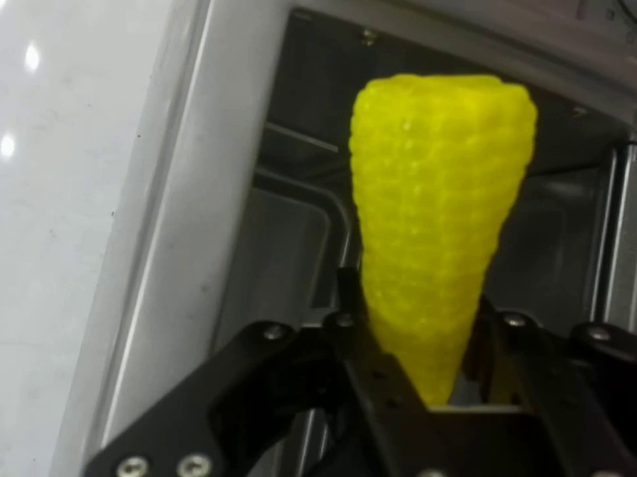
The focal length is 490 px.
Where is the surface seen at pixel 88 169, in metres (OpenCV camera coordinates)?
(-0.177, -0.053, 0.374)

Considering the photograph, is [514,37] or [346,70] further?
[346,70]

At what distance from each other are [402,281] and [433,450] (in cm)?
5.7

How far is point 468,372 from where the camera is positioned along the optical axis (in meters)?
0.14

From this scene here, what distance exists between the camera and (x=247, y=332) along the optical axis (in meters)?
0.12

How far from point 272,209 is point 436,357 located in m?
0.27

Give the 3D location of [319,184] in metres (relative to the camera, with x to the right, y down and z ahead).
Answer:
(0.001, -0.040, 0.358)

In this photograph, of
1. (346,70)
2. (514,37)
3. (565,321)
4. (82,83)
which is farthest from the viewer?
(82,83)

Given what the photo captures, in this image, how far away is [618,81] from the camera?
0.17 m

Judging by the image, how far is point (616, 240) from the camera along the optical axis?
186mm

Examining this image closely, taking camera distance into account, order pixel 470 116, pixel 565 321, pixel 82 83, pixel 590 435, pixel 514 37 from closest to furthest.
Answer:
1. pixel 590 435
2. pixel 470 116
3. pixel 514 37
4. pixel 565 321
5. pixel 82 83

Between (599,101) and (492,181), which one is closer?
(492,181)

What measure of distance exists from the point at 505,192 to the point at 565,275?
118mm

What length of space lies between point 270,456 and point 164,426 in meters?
0.33

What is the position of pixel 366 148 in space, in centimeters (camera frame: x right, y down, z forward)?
(1.2, -2.2, 11.7)

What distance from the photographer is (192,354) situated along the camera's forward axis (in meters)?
0.15

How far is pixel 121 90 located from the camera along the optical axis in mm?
383

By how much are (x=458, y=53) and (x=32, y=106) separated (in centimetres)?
33.5

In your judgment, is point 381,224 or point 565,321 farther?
point 565,321

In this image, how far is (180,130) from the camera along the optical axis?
15.0cm

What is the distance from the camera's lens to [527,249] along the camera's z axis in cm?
23.7

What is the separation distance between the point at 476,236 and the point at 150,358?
0.327ft

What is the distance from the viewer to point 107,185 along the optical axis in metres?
0.38
